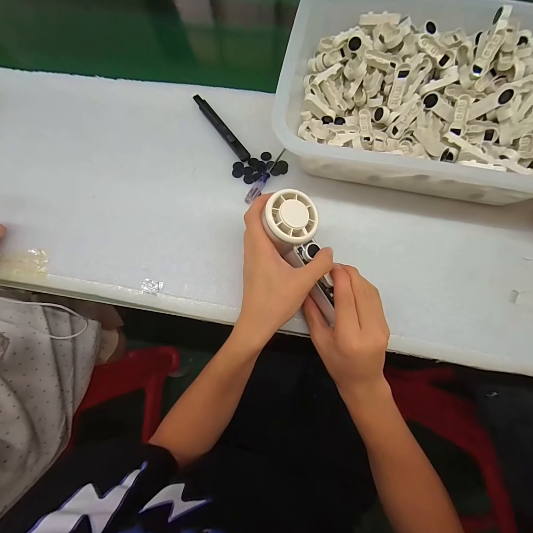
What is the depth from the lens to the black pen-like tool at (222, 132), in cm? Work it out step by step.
Edges: (195, 95), (248, 160)
Real size across the view ≈ 12.1 cm
Size in pixels = √((248 - 195)² + (160 - 95)²) = 84 px
Focal length ≈ 260 px
Distance = focal length × real size / size in pixels = 260 × 12.1 / 84 = 37.5 cm
